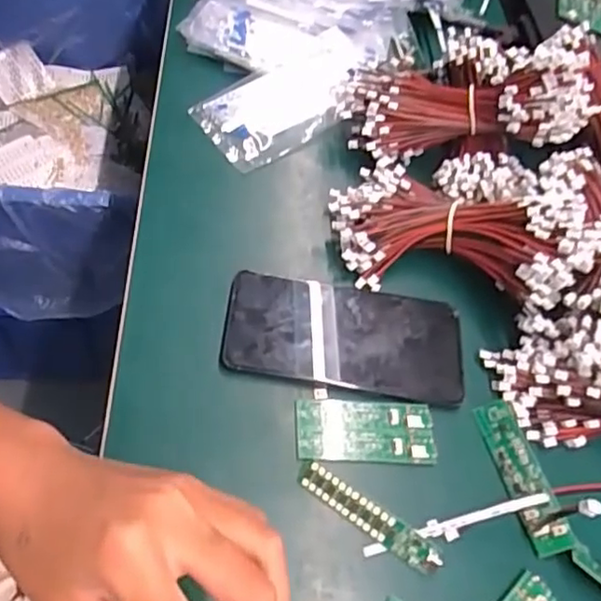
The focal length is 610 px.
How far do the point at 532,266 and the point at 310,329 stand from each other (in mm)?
146

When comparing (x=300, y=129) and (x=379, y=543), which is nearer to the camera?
(x=379, y=543)

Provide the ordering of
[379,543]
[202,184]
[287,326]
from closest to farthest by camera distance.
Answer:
[379,543] < [287,326] < [202,184]

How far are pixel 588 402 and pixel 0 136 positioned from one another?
73.9 cm

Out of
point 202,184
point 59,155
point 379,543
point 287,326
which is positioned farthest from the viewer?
point 59,155

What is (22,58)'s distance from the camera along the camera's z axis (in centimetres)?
81.6

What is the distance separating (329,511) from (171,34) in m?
0.395

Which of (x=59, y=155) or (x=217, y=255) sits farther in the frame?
(x=59, y=155)

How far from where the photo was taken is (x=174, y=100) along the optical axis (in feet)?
1.560

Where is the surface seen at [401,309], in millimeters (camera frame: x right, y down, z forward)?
(67, 4, 430)

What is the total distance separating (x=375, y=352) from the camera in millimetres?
412

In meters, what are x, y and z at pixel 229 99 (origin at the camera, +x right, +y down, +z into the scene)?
(-0.059, -0.168, 0.484)

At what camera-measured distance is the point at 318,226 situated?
0.460 meters

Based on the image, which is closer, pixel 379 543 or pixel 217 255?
pixel 379 543

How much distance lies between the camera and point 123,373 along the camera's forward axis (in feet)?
1.260

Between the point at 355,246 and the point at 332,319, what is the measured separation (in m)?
0.053

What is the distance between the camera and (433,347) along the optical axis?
42.2 centimetres

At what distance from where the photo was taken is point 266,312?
16.12 inches

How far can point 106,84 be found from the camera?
848 mm

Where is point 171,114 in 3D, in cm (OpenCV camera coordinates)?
(-10.5, -15.2, 47.2)

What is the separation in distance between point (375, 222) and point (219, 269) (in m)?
0.114

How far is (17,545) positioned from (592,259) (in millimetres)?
351

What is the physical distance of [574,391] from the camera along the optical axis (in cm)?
40.5
